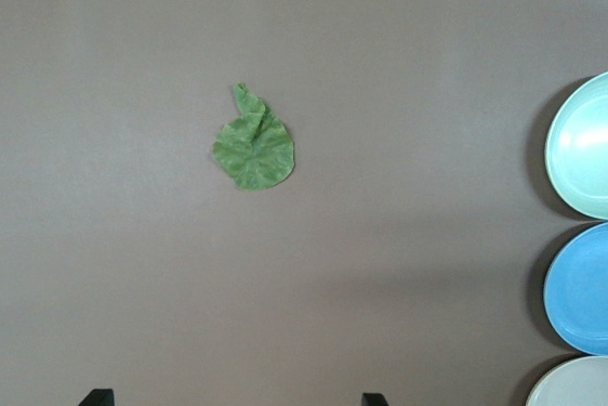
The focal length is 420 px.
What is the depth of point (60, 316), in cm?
64.8
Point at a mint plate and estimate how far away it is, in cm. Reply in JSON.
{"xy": [581, 148], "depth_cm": 57.6}
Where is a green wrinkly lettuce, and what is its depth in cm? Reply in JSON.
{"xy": [255, 152], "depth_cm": 59.5}
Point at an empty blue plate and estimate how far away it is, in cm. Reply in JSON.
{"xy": [581, 288], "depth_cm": 60.7}
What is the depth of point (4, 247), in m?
0.63
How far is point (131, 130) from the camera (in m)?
0.60
